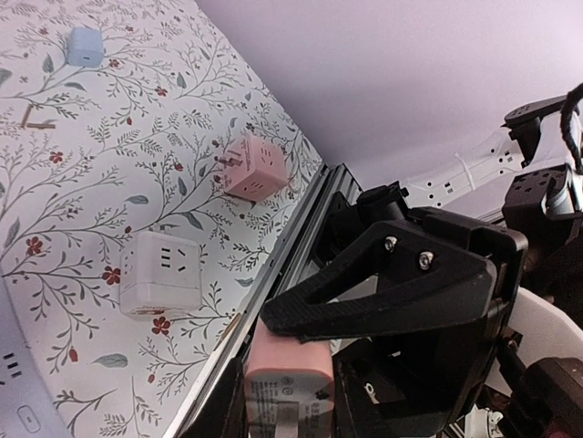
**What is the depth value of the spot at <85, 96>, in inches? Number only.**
10.7

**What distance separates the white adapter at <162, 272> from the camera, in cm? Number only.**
21.7

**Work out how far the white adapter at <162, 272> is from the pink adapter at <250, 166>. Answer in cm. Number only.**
17.9

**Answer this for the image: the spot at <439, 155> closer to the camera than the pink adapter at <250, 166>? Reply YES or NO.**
NO.

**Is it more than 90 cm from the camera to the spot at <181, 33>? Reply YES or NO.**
NO.

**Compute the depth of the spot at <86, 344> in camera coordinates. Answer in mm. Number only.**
194

